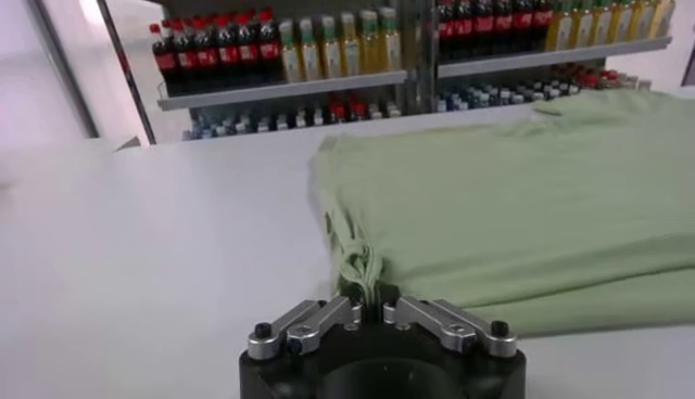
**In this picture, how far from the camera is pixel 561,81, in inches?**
57.6 in

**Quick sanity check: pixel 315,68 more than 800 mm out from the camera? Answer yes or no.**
yes

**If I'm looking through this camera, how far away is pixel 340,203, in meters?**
0.334 m

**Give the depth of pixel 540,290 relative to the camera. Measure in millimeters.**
246 mm

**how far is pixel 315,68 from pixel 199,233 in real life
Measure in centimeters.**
106.5 cm

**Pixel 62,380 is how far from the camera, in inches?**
7.8 in

